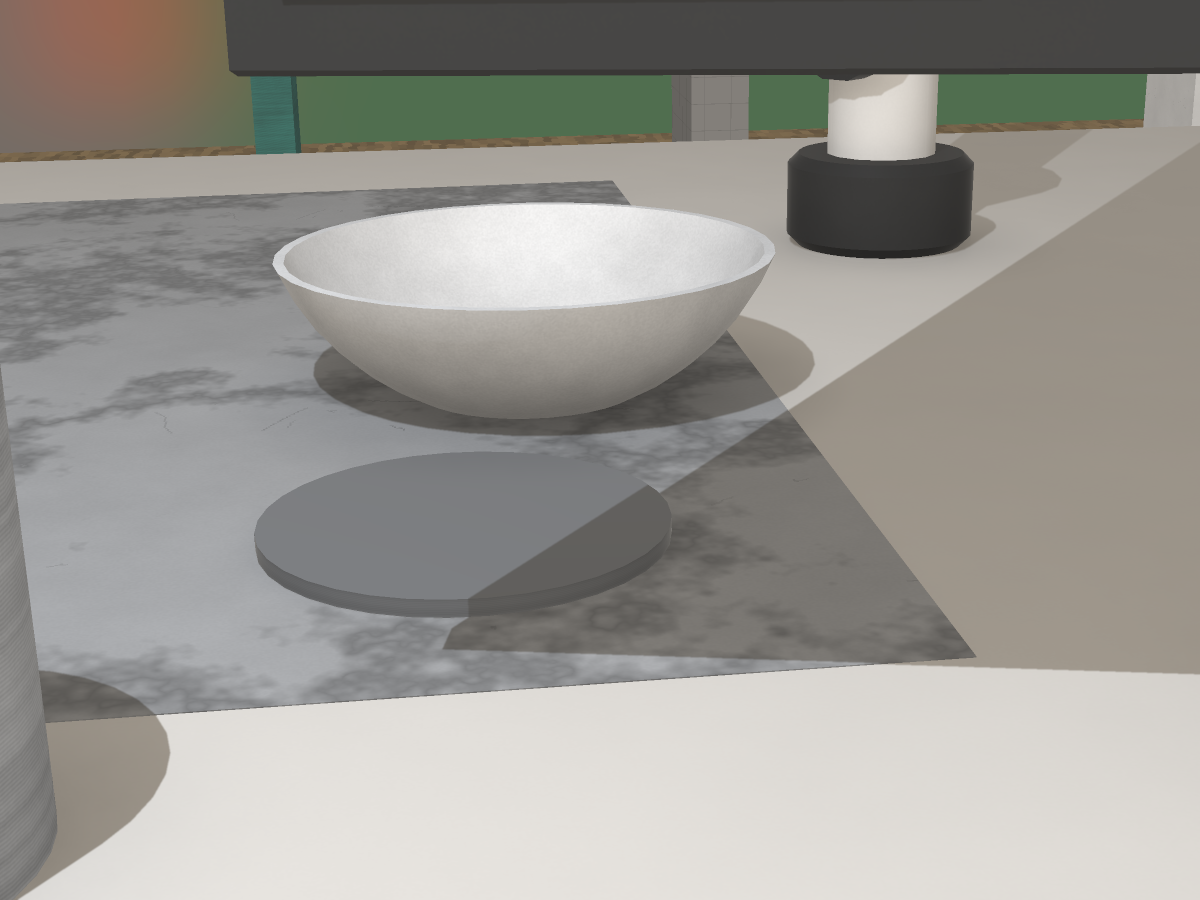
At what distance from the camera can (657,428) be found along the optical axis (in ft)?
1.592

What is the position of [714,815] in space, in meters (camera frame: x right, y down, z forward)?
(0.019, 0.059, 0.292)

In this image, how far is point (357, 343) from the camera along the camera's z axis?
0.475 meters

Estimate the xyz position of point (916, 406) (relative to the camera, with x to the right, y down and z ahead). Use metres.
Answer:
(0.088, -0.012, 0.501)

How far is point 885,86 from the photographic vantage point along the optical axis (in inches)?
26.30

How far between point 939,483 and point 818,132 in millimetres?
4683

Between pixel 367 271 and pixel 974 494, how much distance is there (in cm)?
20.9

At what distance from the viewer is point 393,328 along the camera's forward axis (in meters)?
0.459

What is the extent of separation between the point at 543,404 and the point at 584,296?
94mm

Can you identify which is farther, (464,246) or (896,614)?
(464,246)

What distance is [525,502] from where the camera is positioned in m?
0.420

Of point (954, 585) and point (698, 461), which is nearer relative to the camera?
point (954, 585)

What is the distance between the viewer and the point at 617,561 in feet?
1.263

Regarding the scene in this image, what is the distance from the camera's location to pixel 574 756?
1.024ft

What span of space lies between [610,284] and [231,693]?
0.850 ft

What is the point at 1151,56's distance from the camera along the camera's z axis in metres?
0.263

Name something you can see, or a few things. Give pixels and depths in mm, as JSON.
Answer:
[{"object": "bowl", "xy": [520, 273], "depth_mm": 573}]

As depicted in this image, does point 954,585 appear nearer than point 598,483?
Yes
